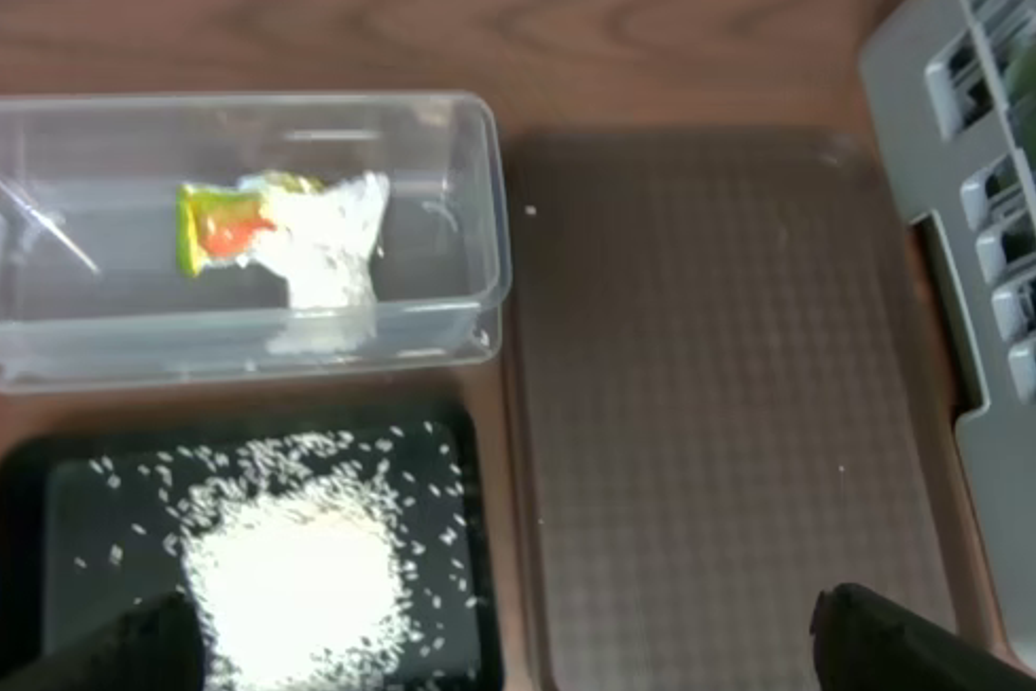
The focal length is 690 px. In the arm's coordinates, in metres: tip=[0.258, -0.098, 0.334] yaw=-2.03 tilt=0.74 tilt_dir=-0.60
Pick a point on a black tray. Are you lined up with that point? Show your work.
Black tray: at (58, 598)
Going straight down, the gripper lands at: (428, 583)
Gap right in the image ≈ -0.212 m
Gap up in the image ≈ -0.011 m
Image right, in the arm's axes = (cos(yaw), sin(yaw)) = (cos(-2.03), sin(-2.03)) = (-0.443, -0.896)
Image up, in the arm's axes = (-sin(yaw), cos(yaw)) = (0.896, -0.443)
Move = gap right × image right + gap up × image up = -0.212 × (-0.443, -0.896) + (-0.011) × (0.896, -0.443) = (0.084, 0.195) m
Target = tip + move = (0.258, -0.098) + (0.084, 0.195) = (0.342, 0.097) m
Distance to move = √(0.084² + 0.195²) = 0.212 m
Lined up (within 0.02 m)? 0.212 ≥ 0.02, so no
